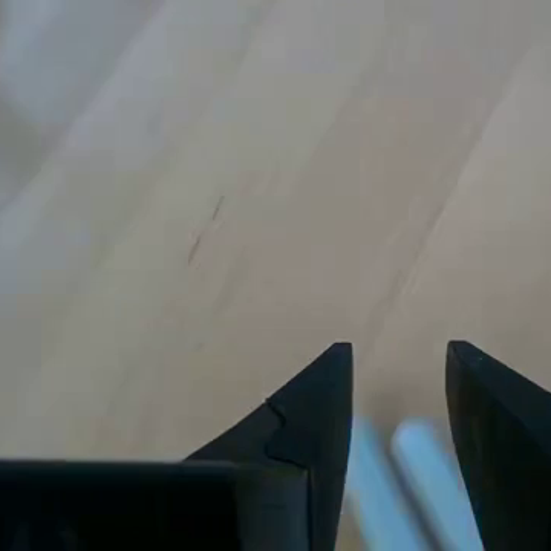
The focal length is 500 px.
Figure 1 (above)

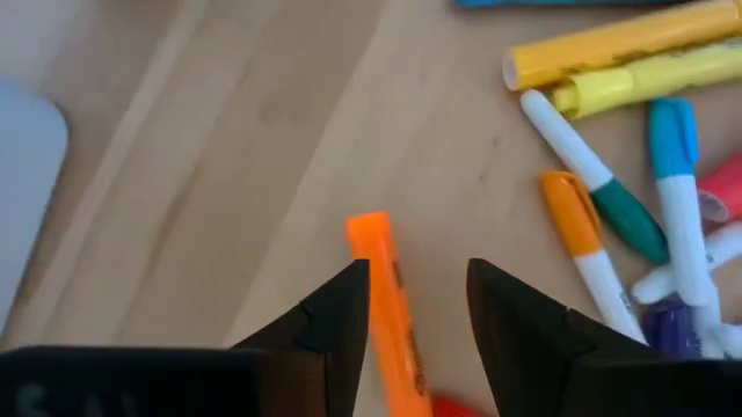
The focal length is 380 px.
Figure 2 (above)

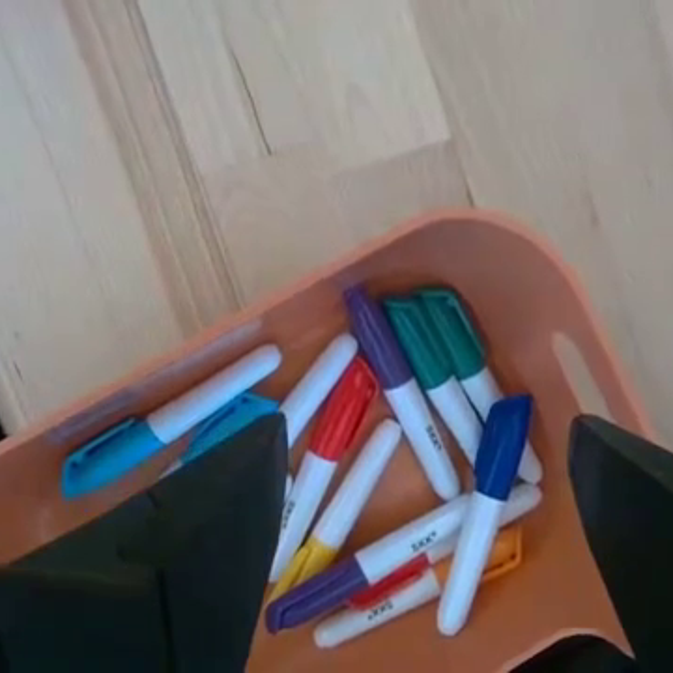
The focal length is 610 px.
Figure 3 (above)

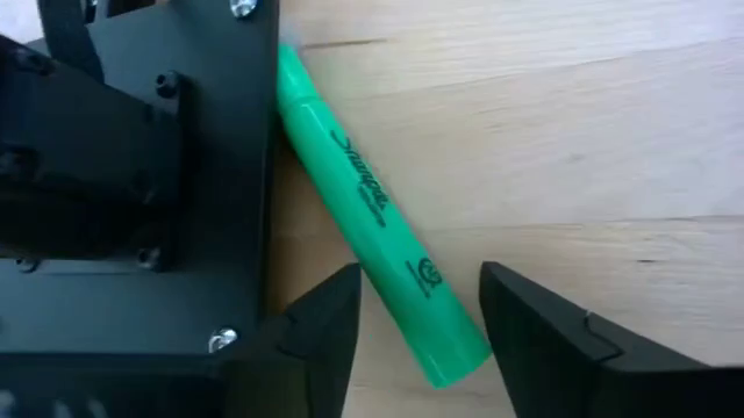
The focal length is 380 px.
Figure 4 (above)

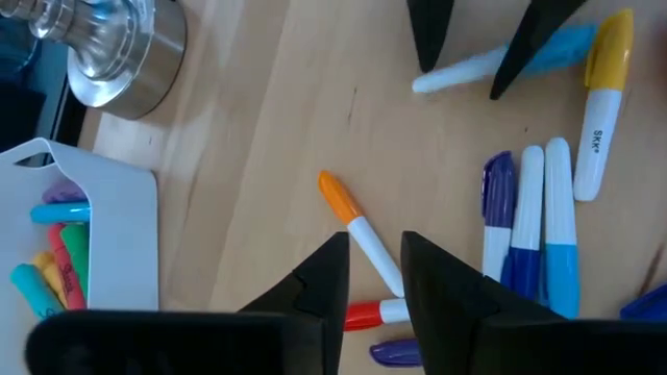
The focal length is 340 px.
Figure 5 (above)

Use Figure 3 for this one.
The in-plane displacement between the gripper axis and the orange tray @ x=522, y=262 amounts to 2.9 centimeters right and 1.5 centimeters up.
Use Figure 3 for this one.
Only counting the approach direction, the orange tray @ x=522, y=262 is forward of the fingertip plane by 7.1 centimeters.
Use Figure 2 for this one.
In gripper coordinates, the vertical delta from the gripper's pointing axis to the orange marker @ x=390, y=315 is 3.5 centimeters down.
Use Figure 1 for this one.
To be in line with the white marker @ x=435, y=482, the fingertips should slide 1.3 centimeters right.
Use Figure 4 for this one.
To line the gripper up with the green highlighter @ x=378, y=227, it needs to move 0.9 centimeters left.
